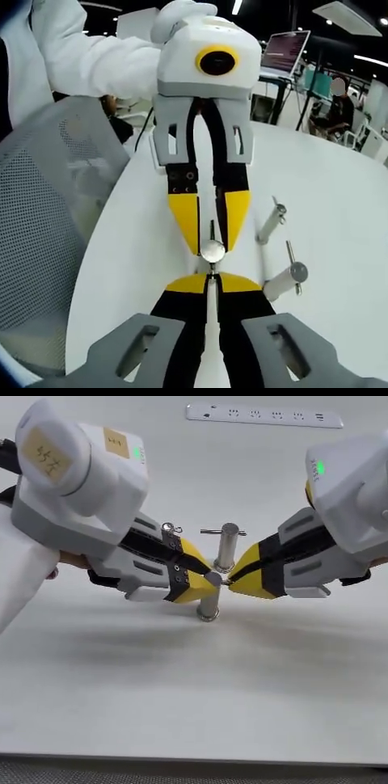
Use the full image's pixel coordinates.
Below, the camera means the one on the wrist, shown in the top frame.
- Euclidean distance the upright metal pin @ (214, 250) to point (110, 208): 177 mm
- point (321, 243) vs the upright metal pin @ (214, 250) nearer camera: The upright metal pin @ (214, 250)
- camera depth of point (165, 282): 162 mm
- measured depth of point (110, 208): 230 mm
- straight-line distance point (321, 243) to point (165, 282): 221 mm
- point (277, 277) depth value: 131 mm
